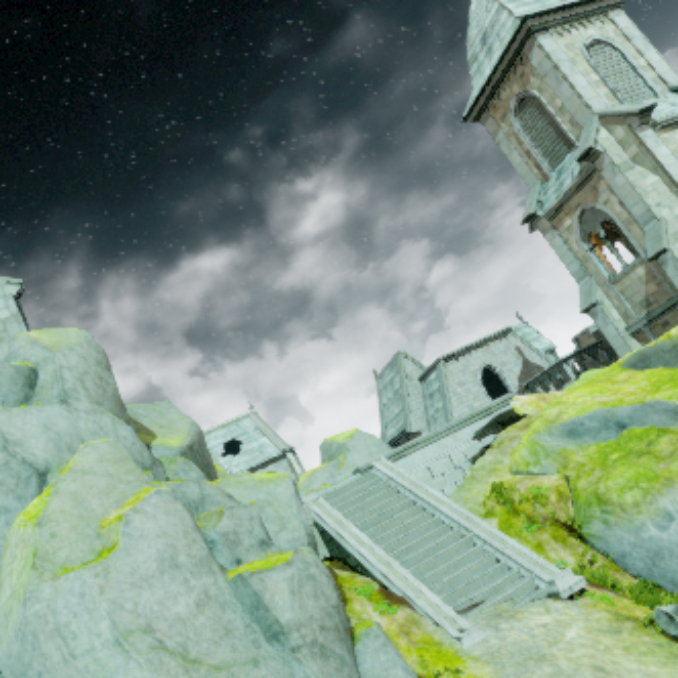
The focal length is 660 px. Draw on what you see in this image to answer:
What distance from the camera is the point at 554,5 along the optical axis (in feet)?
100

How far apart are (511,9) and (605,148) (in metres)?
8.06

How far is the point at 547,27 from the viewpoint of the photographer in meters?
29.4

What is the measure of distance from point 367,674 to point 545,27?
89.5ft

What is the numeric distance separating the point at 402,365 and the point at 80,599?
4099 cm

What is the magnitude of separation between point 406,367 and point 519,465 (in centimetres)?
2880

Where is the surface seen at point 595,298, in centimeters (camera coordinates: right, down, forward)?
(1052, -157, 2939)

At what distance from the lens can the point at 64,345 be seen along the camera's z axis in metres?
13.7

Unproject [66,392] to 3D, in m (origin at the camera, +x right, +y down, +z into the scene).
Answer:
(-5.68, 1.13, 12.92)

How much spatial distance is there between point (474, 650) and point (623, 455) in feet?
24.4

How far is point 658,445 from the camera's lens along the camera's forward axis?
1774cm

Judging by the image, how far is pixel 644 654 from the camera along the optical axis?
12559 mm

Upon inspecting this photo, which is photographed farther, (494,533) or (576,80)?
(576,80)

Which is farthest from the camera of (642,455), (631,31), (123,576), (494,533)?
(631,31)

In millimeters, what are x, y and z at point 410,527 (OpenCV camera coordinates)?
(1834, 5139, 17740)

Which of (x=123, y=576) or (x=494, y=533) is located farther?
(x=494, y=533)

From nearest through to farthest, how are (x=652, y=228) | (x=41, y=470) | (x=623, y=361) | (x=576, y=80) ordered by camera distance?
(x=41, y=470), (x=623, y=361), (x=652, y=228), (x=576, y=80)

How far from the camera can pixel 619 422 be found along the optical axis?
19.1 metres

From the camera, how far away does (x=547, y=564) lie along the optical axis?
600 inches

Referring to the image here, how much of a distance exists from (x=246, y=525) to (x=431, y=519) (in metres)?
7.97

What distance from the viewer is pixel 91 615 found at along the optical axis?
8.05 m

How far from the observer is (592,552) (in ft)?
54.7

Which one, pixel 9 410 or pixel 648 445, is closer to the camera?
pixel 9 410
